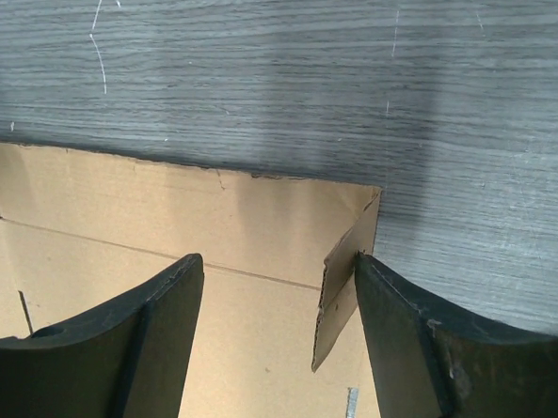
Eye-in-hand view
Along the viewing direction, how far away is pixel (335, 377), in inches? 8.2
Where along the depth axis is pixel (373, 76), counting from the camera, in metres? 0.150
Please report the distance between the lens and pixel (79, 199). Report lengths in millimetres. 228
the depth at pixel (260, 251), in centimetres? 19.6
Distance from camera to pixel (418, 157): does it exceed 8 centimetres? Yep.
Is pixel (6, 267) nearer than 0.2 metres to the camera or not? Nope.
